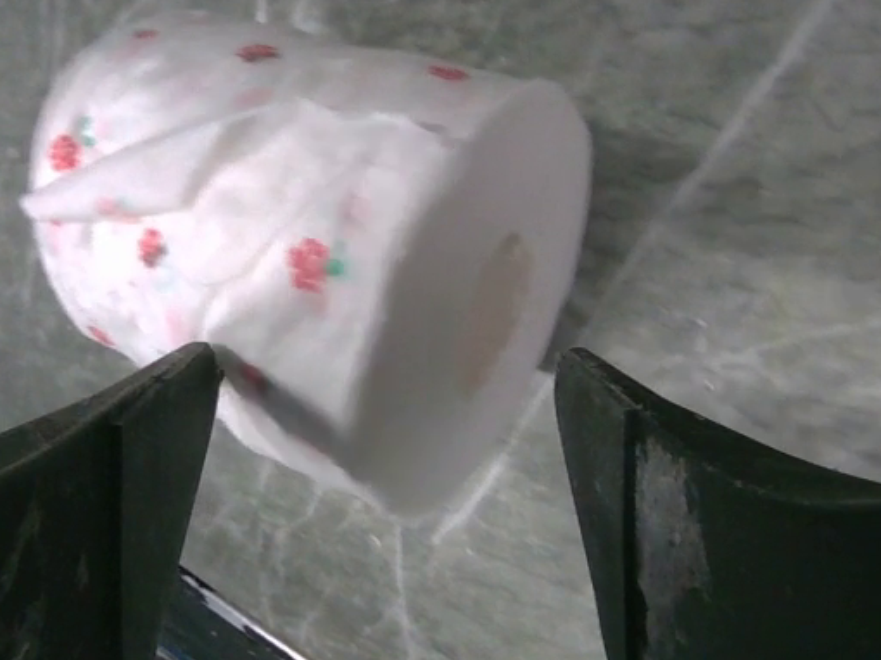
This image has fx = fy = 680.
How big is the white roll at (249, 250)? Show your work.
Actual span ≈ 14.9 cm
Edges: (22, 204), (557, 314)
Apparent span = √((557 - 22)² + (314 - 204)²) = 546 px
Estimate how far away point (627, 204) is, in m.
0.193
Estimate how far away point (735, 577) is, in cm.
7.1
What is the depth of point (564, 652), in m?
0.243
